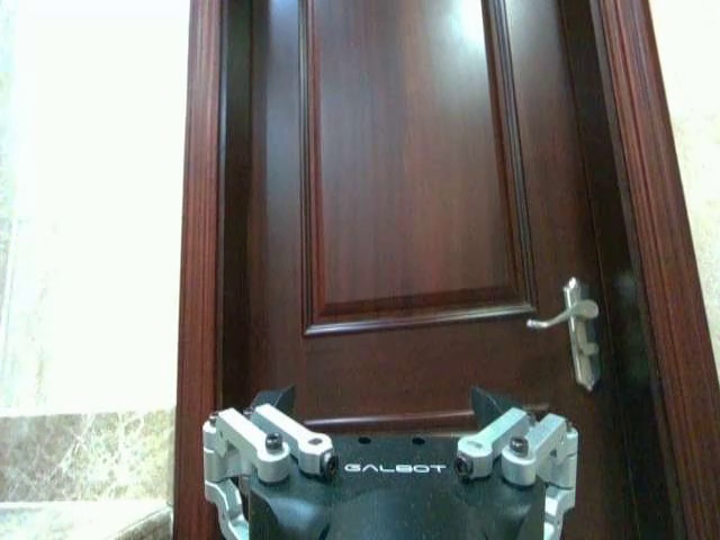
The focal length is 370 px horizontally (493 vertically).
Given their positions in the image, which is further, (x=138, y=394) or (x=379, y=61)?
(x=379, y=61)

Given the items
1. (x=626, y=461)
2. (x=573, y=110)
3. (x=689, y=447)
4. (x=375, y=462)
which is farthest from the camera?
(x=573, y=110)

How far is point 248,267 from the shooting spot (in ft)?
2.420

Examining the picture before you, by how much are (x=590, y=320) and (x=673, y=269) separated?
129 mm

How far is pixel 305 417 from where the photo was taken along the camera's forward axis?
2.242 ft

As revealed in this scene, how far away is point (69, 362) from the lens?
666 millimetres

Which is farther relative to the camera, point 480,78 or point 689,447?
point 480,78

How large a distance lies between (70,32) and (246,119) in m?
0.437

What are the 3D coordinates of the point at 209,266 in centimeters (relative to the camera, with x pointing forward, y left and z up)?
(65.0, 27.4, 0.9)

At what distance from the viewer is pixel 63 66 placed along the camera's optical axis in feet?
2.644

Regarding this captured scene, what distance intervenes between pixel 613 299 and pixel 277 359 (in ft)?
1.977

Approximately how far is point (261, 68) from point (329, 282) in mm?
414

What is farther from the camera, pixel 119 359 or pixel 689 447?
pixel 119 359

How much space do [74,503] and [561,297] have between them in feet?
2.852

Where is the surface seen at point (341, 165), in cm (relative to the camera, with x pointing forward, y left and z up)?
(76.1, 4.7, 16.6)

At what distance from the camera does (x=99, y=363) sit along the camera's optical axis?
657 millimetres

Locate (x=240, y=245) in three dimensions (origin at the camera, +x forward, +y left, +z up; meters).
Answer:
(0.716, 0.242, 0.040)

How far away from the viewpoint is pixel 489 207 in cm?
69.6

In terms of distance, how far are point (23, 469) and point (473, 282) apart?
0.825 m

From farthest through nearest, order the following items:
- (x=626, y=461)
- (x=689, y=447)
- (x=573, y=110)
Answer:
(x=573, y=110) → (x=626, y=461) → (x=689, y=447)

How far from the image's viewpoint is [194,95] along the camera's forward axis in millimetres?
718

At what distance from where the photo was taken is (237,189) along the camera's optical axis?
729 mm

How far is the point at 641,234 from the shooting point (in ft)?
1.810
